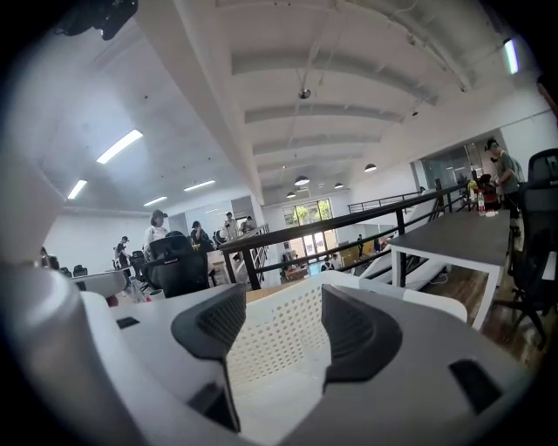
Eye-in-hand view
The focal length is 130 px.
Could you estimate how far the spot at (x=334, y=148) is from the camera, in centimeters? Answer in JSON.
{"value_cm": 498.2}
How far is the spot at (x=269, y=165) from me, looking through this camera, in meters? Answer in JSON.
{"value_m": 5.513}
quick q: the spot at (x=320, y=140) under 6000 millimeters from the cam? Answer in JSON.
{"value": true}
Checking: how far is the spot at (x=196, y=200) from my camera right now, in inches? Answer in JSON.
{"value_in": 200.8}
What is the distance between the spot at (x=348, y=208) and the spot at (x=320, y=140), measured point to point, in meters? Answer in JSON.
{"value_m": 4.256}
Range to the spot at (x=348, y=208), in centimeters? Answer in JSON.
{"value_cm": 708.2}
